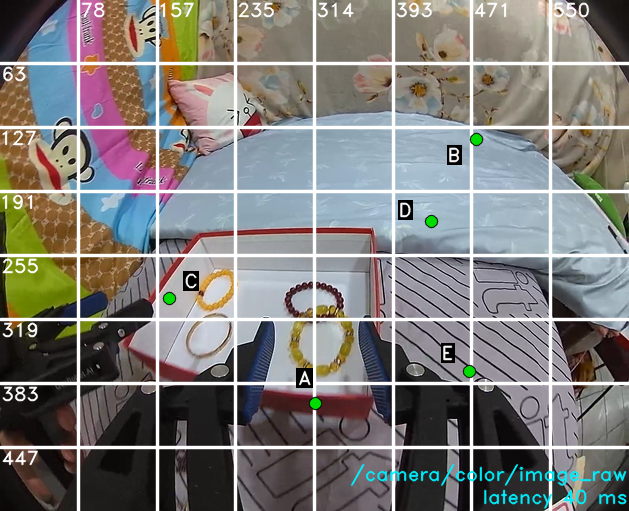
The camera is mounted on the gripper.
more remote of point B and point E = point B
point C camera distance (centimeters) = 24.7
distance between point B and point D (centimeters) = 68.2
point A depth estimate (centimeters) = 14.6
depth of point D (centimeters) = 31.3
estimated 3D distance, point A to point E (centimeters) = 15.3
